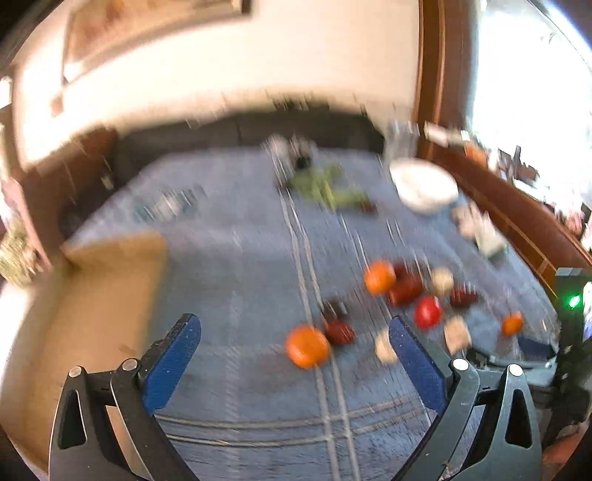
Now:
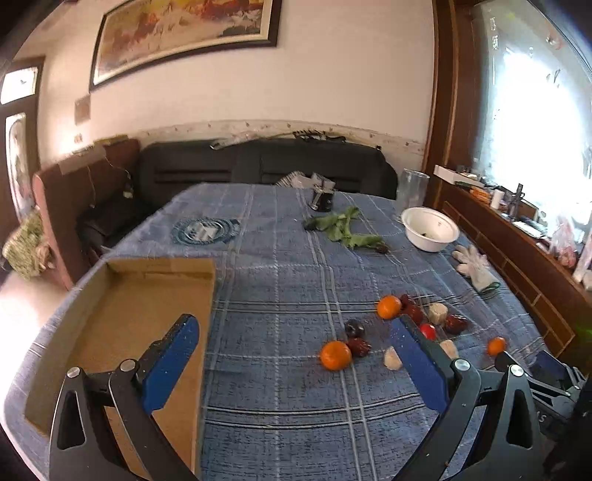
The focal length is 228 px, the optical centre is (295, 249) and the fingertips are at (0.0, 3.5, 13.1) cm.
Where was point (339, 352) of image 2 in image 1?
[313, 344]
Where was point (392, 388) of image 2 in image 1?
[387, 388]
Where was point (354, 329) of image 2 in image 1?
[335, 311]
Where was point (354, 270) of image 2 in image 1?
[336, 235]
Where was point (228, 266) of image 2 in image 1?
[187, 243]
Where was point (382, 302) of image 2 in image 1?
[370, 272]
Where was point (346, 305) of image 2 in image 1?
[326, 278]
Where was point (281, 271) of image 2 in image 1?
[247, 242]
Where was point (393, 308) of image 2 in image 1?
[385, 279]
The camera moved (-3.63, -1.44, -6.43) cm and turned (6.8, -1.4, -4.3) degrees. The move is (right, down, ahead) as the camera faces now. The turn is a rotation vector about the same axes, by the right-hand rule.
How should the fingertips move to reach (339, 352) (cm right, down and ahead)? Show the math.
In image 1: (313, 344)
Lens distortion: too large to triangulate
Estimated depth ≈ 22.1 cm
Right of the camera ≈ 4.7 cm
Down from the camera ≈ 10.9 cm
Offset = (right, down, depth) - fingertips = (4.7, 10.9, 22.1) - (0.0, 3.5, 13.1) = (4.7, 7.4, 9.0) cm
Between the fingers? no
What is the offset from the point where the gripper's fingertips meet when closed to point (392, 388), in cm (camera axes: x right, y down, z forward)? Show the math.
In image 1: (387, 388)
Lens distortion: too large to triangulate
Estimated depth ≈ 20.2 cm
Right of the camera ≈ 10.9 cm
Down from the camera ≈ 15.4 cm
Offset = (right, down, depth) - fingertips = (10.9, 15.4, 20.2) - (0.0, 3.5, 13.1) = (10.9, 11.9, 7.1) cm
Between the fingers? no
